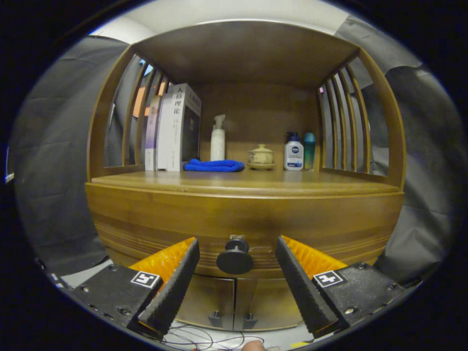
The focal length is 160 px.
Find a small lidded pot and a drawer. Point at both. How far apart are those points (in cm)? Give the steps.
Small lidded pot: at (261, 157), depth ≈ 42.7 cm
Drawer: at (243, 221), depth ≈ 16.0 cm
Difference in the image plane ≈ 12.8 cm
Depth difference = 42.7 - 16.0 = 26.7 cm
Distance = √(difference in the image plane² + depth difference²) = √(12.8² + 26.7²) = 29.6 cm
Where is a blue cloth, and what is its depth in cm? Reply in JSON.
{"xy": [214, 166], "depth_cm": 37.1}
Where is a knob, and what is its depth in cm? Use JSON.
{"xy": [235, 260], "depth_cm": 12.3}
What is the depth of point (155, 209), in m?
0.165
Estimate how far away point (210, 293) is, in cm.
17.5
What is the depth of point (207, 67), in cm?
35.6
